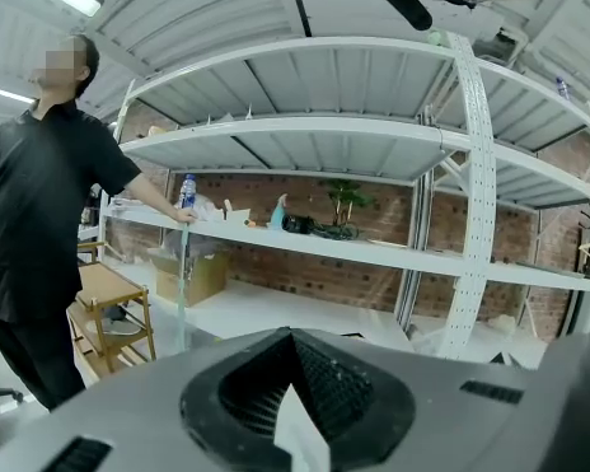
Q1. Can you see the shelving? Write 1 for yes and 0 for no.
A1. 1

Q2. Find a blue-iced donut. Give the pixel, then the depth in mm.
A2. Not visible.

